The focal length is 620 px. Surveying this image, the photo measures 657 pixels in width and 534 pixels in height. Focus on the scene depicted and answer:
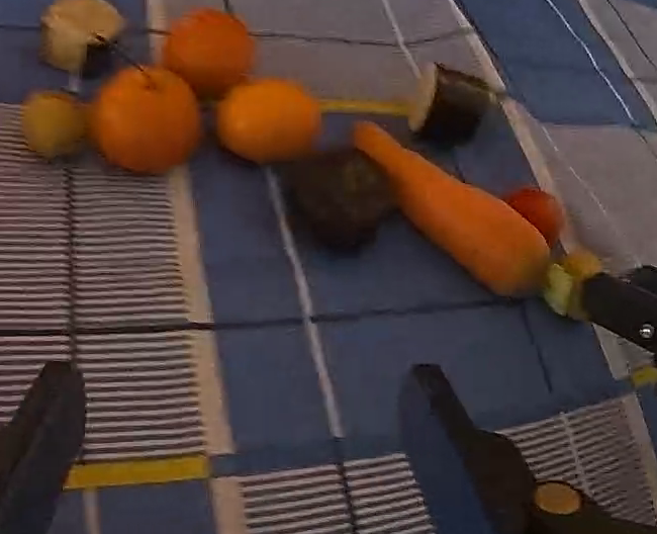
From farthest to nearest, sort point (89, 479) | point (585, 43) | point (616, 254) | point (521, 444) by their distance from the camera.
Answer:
point (585, 43)
point (616, 254)
point (521, 444)
point (89, 479)

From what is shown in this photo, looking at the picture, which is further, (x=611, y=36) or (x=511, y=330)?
(x=611, y=36)

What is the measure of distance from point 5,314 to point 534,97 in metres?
0.301

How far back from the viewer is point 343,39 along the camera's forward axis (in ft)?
1.020

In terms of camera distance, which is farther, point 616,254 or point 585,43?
point 585,43

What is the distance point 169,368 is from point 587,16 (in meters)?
0.419

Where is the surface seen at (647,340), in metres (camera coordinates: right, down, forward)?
(0.114, 0.028, 0.199)

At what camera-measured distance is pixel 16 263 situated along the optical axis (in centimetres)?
19.0

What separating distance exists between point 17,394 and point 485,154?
0.232 metres

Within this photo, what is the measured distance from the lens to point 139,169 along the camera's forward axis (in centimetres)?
22.1

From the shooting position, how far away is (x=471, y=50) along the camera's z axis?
32.0 centimetres

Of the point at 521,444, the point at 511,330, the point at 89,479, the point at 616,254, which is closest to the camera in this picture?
the point at 89,479

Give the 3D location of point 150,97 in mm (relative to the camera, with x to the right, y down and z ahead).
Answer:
(-63, -60, 210)

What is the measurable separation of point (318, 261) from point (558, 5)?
0.324 meters

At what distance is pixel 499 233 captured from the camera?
0.239 meters

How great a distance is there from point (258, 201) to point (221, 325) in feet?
0.186

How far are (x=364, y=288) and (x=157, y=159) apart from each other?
0.297 ft

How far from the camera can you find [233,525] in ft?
0.560

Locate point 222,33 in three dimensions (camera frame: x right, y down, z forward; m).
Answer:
(-0.043, -0.097, 0.242)

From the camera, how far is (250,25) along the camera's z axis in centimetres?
29.5

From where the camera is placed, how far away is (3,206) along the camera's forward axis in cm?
19.9

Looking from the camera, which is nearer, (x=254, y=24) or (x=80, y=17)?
(x=80, y=17)

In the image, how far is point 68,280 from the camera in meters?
0.194
